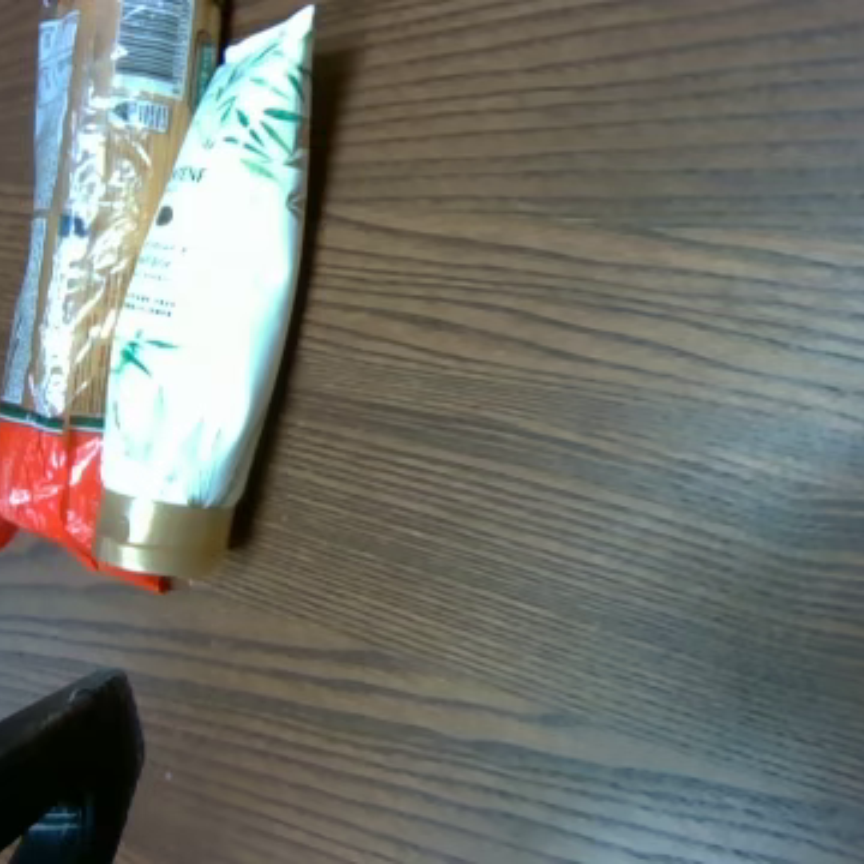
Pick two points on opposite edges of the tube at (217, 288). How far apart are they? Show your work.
Real size: about 5.7 cm
Endpoints: (136, 270), (290, 305)
Apparent size = sqrt((290 - 136)^2 + (305 - 270)^2) = 158 px
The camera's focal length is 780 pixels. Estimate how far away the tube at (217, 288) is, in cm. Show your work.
Distance = focal length * real size / apparent size = 780 * 5.7 / 158 = 28.1 cm
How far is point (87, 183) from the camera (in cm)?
30.3
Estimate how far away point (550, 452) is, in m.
0.265
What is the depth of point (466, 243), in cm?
28.1
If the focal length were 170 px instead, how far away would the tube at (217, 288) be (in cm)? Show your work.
Distance = focal length * real size / apparent size = 170 * 5.7 / 158 = 6.1 cm
